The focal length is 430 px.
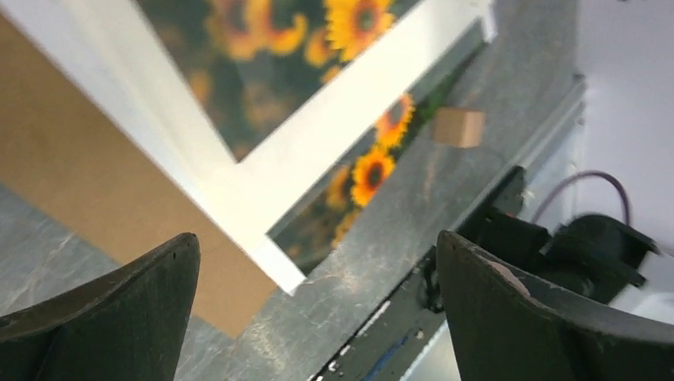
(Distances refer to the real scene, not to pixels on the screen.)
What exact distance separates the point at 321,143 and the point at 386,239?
0.13 metres

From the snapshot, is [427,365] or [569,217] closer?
[427,365]

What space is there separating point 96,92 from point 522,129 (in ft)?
1.52

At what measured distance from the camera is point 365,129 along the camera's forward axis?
0.30m

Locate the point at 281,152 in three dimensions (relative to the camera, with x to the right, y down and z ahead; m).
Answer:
(-0.033, -0.023, 0.252)

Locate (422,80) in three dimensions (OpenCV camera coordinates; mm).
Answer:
(66, -86, 334)

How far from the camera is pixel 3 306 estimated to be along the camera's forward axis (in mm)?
171

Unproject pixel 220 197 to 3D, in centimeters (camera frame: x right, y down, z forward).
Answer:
(-6.4, 0.4, 23.0)

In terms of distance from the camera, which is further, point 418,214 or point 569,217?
point 569,217

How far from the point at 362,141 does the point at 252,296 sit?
12.9 centimetres

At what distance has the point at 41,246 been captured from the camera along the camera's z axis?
0.573 ft

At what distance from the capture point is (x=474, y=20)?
1.193ft

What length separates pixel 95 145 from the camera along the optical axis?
0.18 m

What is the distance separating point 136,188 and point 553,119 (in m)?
0.54

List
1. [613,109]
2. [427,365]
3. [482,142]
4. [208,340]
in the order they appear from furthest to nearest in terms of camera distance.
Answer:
[613,109] > [427,365] > [482,142] > [208,340]

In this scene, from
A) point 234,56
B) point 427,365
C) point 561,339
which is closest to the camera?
point 561,339

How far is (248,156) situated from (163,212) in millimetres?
55

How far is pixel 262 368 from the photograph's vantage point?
0.976 ft

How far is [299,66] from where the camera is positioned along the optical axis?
0.800 feet

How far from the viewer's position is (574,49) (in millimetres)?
557

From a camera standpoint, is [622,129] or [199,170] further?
[622,129]

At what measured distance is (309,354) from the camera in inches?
13.09

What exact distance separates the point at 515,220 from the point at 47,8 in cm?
43.8
